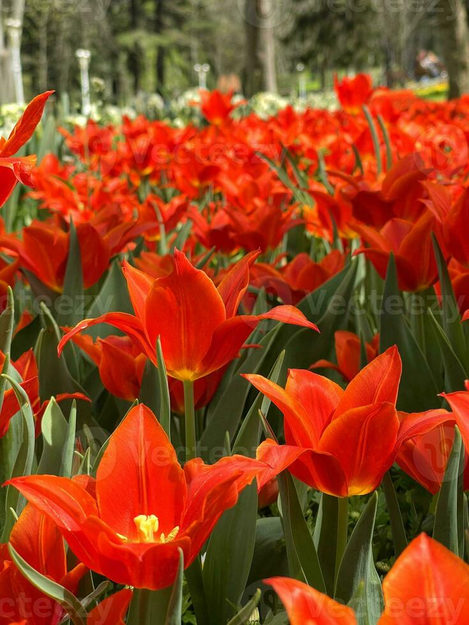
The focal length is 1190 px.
(1) What does the tulip petal at column 140, row 476 measure across in centimetres?
Solution: Around 3.9cm
(2) How wide is the green stem at column 189, row 419, so I know how far to open the claw in centimetres?
Solution: Around 0.6cm
(3) nearer the camera? the green leaf at column 406, row 347 or the green stem at column 189, row 419
Solution: The green stem
(4) Need depth of the open tulip flower at column 145, row 504 from the camera. Measure in centimetres.
Solution: Around 52.7cm
